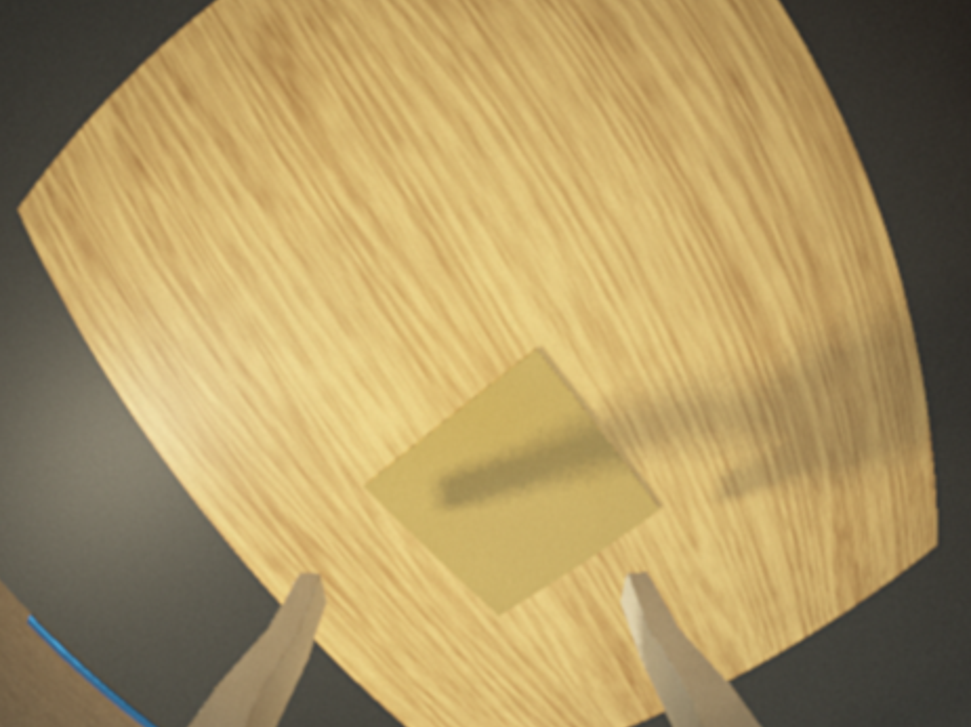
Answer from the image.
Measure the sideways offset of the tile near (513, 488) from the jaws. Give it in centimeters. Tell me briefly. Just about 1.5 centimetres to the right.
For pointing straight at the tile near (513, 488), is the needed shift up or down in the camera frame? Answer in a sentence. Head up to aim at the tile near (513, 488).
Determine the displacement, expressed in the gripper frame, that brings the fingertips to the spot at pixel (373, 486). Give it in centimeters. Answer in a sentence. It's 3.8 centimetres to the left, 1.6 centimetres up and 4.2 centimetres forward.
